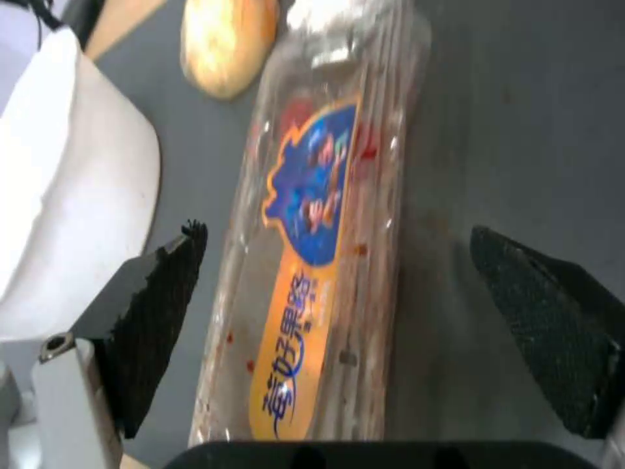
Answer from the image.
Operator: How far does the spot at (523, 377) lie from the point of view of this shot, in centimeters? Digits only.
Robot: 13.1
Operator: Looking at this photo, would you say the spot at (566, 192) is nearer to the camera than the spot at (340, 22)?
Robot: yes
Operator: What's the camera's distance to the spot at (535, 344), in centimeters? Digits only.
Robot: 9.0
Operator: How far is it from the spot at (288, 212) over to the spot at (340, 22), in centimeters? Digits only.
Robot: 10.1
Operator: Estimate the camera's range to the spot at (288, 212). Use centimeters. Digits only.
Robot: 17.1
